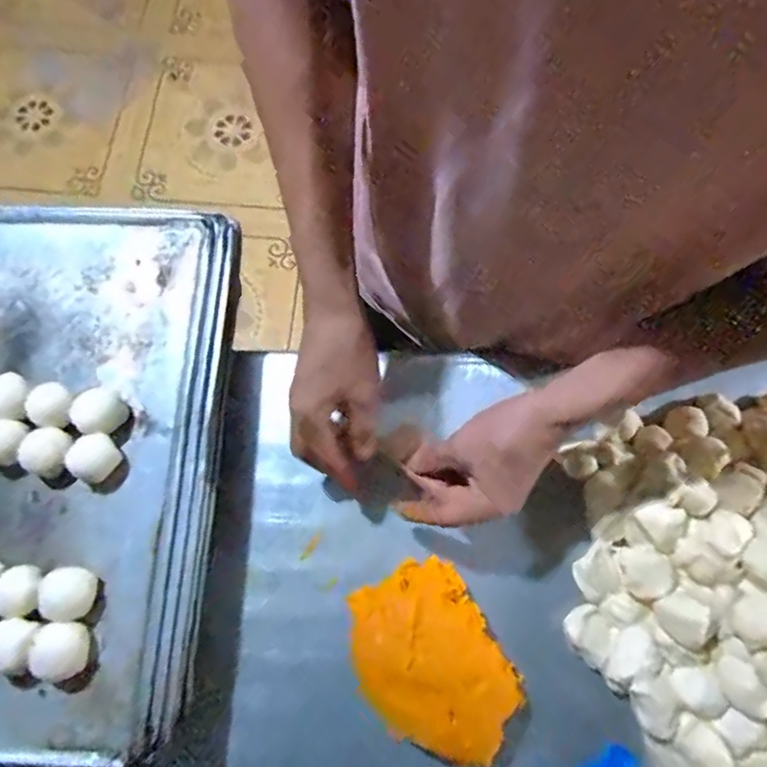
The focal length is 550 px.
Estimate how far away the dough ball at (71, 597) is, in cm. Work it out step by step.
Edge pixels: (37, 594), (97, 594)
Actual size: about 4.7 cm
Size in pixels = 97 - 37 = 60 px
Distance = focal length * actual size / size in pixels = 550 * 4.7 / 60 = 43.1 cm
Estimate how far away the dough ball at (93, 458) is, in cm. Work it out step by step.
Edge pixels: (72, 475), (111, 438)
Actual size: about 4.5 cm
Size in pixels = sqrt((111 - 72)^2 + (475 - 438)^2) = 54 px
Distance = focal length * actual size / size in pixels = 550 * 4.5 / 54 = 45.8 cm
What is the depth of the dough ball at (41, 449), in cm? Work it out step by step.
Edge pixels: (53, 426), (38, 476)
Actual size: about 4.3 cm
Size in pixels = sqrt((53 - 38)^2 + (476 - 426)^2) = 52 px
Distance = focal length * actual size / size in pixels = 550 * 4.3 / 52 = 45.5 cm
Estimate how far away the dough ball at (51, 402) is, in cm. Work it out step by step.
Edge pixels: (24, 404), (70, 404)
Actual size: about 4.0 cm
Size in pixels = 70 - 24 = 46 px
Distance = focal length * actual size / size in pixels = 550 * 4.0 / 46 = 47.8 cm
